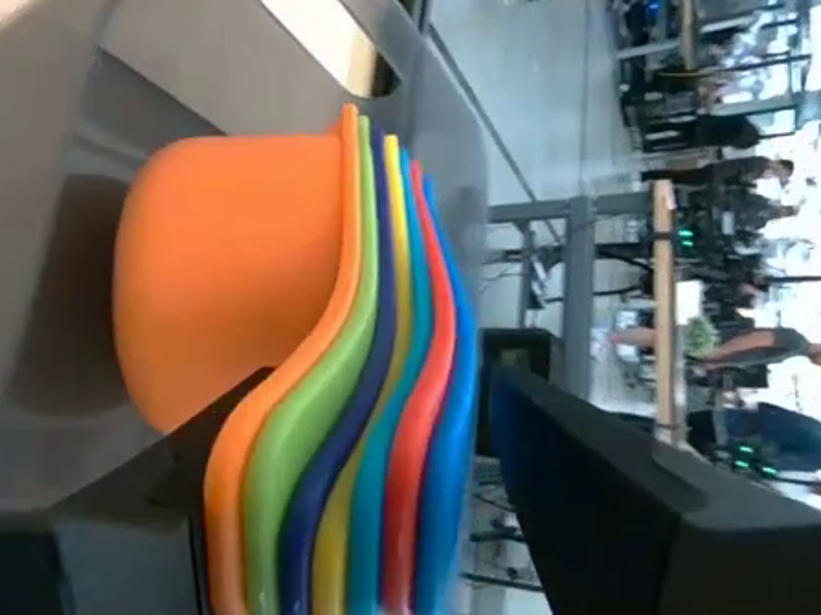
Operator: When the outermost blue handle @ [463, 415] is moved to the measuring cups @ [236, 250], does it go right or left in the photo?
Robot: left
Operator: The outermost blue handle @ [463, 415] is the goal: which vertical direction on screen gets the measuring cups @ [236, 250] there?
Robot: down
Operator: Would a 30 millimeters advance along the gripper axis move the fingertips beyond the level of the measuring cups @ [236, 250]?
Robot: yes
